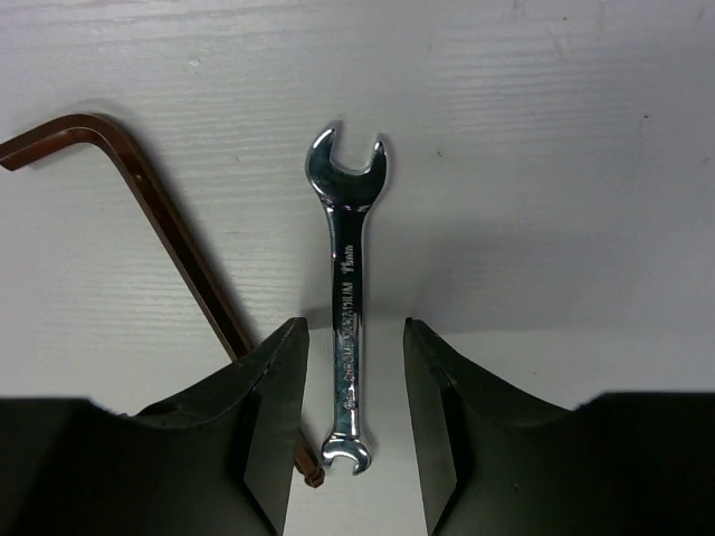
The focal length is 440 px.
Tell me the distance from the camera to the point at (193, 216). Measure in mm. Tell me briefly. I'd say 137 millimeters.
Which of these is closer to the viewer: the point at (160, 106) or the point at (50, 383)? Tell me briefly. The point at (160, 106), it seems.
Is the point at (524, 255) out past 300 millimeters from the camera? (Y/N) N
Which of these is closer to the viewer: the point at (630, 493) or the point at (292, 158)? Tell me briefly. The point at (630, 493) is the nearer one.
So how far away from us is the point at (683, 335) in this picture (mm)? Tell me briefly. Depth: 144 millimeters.
